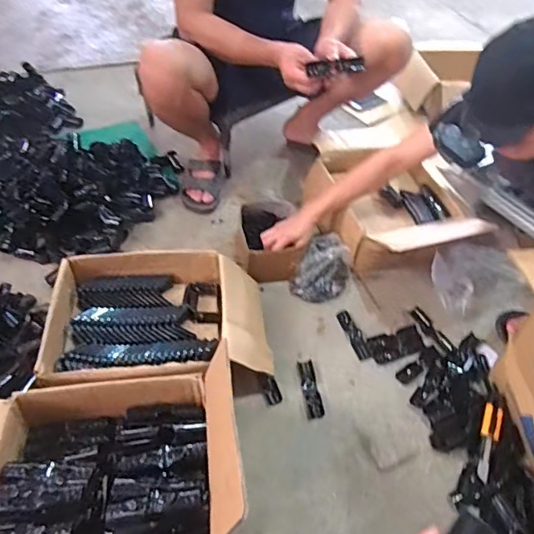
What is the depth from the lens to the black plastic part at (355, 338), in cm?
111.1
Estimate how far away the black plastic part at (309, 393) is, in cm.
100.5
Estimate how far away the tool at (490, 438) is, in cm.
92.3
